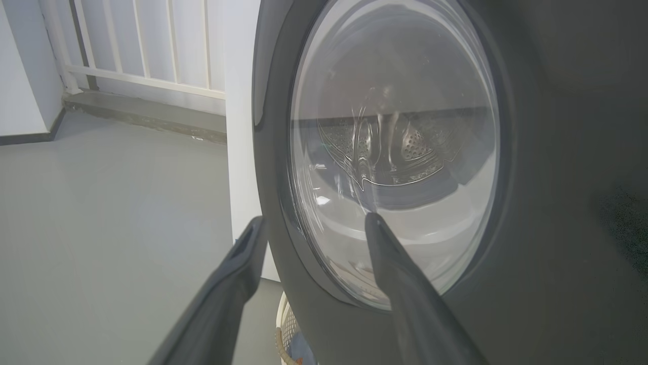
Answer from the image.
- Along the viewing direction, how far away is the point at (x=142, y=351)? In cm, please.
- Roughly 45.4 cm from the viewpoint.
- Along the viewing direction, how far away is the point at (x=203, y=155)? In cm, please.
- Roughly 111.7 cm from the viewpoint.
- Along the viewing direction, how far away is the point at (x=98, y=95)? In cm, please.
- Roughly 120.7 cm from the viewpoint.
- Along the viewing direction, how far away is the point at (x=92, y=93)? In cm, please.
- Roughly 119.9 cm from the viewpoint.
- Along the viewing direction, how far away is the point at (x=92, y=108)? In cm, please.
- Roughly 117.6 cm from the viewpoint.
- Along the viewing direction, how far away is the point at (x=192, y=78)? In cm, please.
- Roughly 106.5 cm from the viewpoint.
